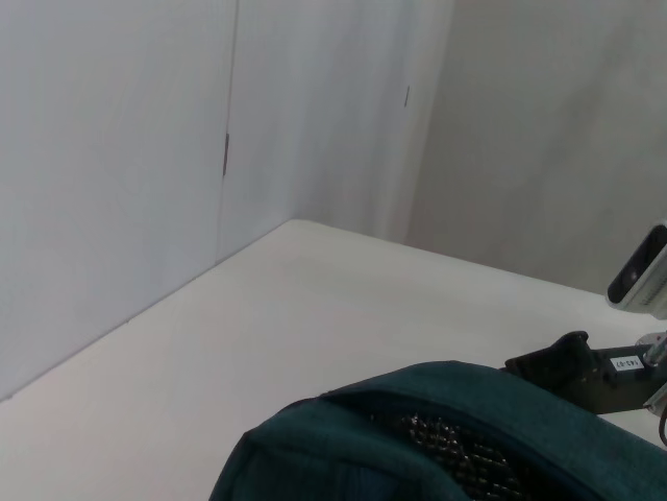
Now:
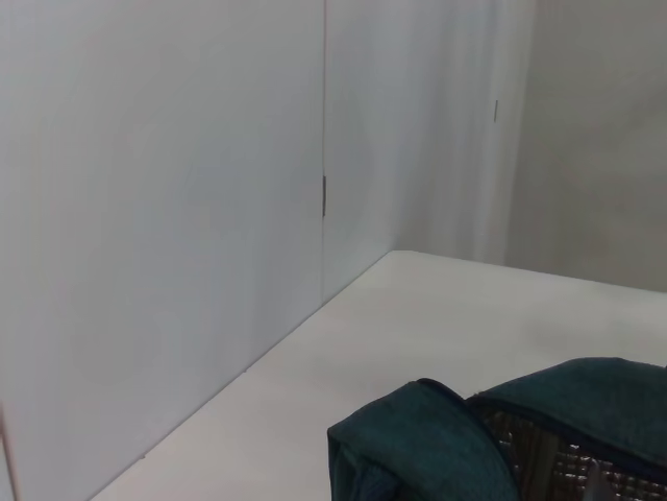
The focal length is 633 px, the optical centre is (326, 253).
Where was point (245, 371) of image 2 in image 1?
[128, 322]
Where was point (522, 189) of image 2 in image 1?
[426, 176]
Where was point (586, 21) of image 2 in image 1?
[499, 20]
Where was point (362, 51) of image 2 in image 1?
[274, 14]
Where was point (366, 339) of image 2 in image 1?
[255, 301]
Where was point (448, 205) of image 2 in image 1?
[353, 182]
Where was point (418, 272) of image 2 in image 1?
[315, 243]
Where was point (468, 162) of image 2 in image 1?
[376, 142]
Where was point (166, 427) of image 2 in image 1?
[36, 370]
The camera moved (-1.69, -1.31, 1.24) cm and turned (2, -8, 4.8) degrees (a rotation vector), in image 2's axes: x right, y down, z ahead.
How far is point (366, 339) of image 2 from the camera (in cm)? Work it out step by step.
Match in image 1: (255, 301)
Lens distortion: small
With the camera's turn undone = (255, 301) rotated by (-2, 8, -4.8) degrees = (349, 325)
Disparity in x = 349 − 366 = -17 px
Pixels from centre = 349 − 326 = 23 px
Depth = (focal length × move right − pixels from centre × move ahead) / disparity = (633 × (-1.69) − 23 × 1.24) / (-17) = (-1069.77 − 28.52) / (-17) = -1098.29 / (-17) = 64.6 cm
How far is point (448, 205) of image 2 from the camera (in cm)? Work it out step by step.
Match in image 1: (353, 182)
Lens distortion: small
With the camera's turn undone = (353, 182) rotated by (-2, 8, -4.8) degrees = (437, 198)
Disparity in x = 437 − 448 = -11 px
Pixels from centre = 437 − 326 = 111 px
Depth = (focal length × move right − pixels from centre × move ahead) / disparity = (633 × (-1.69) − 111 × 1.24) / (-11) = (-1069.77 − 137.64) / (-11) = -1207.41 / (-11) = 109.8 cm
